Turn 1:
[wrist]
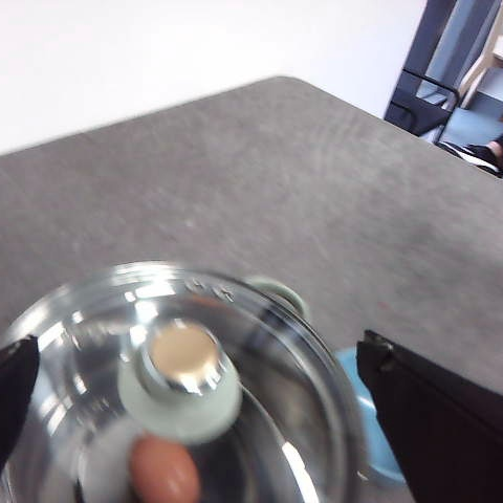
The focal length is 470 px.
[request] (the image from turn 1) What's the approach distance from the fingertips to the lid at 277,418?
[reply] Approx. 19.3cm.
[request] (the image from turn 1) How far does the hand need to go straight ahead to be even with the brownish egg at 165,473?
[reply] Approx. 13.3cm.
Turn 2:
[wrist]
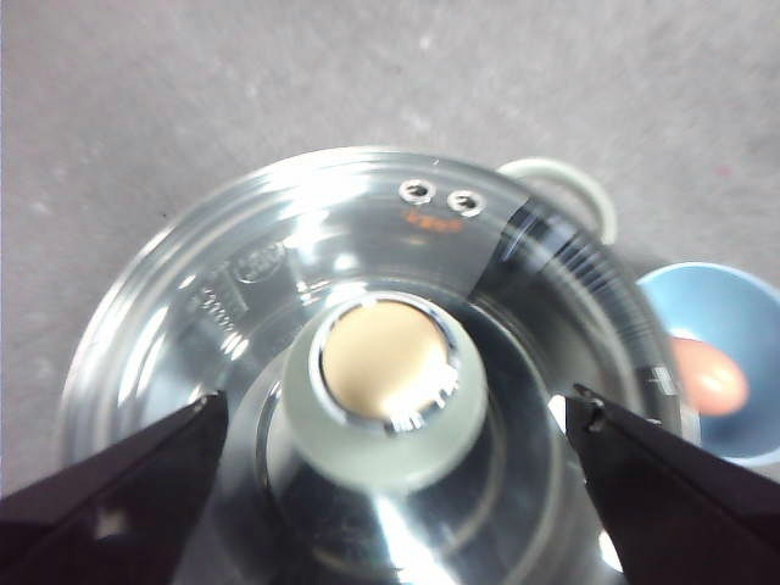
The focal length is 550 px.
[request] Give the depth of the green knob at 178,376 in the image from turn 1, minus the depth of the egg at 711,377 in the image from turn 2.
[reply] -7.5cm.
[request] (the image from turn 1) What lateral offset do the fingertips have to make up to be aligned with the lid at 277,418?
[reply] 6.1cm to the right.
